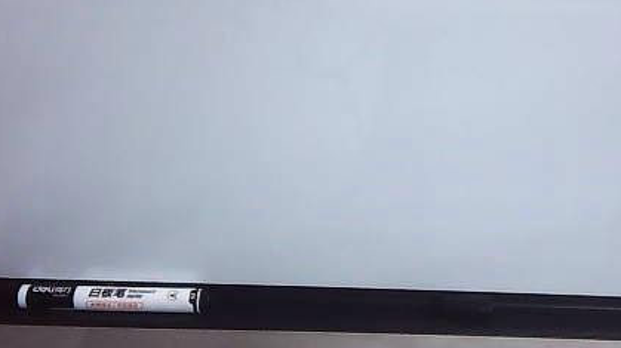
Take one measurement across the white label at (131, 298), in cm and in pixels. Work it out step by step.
Real span ≈ 7.8 cm
Edges: (73, 297), (197, 300)
Span in the image = √((197 - 73)² + (300 - 297)²) = 124 px
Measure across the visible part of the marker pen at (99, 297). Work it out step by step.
Real span ≈ 11.4 cm
Edges: (18, 296), (202, 300)
Span in the image = √((202 - 18)² + (300 - 296)²) = 184 px
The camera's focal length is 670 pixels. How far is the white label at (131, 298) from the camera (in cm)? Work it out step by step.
Distance from the camera = focal length · real span / span in the image = 670 · 7.8 / 124 = 42.1 cm
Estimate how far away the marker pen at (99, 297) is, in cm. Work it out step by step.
Distance from the camera = focal length · real span / span in the image = 670 · 11.4 / 184 = 41.5 cm
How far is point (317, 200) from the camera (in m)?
0.416
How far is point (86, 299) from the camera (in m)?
0.429
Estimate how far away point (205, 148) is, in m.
0.396
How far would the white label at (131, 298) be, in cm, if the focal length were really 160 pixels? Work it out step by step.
Distance from the camera = focal length · real span / span in the image = 160 · 7.8 / 124 = 10.1 cm
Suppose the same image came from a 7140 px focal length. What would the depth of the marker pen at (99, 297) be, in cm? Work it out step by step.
Distance from the camera = focal length · real span / span in the image = 7140 · 11.4 / 184 = 442.4 cm
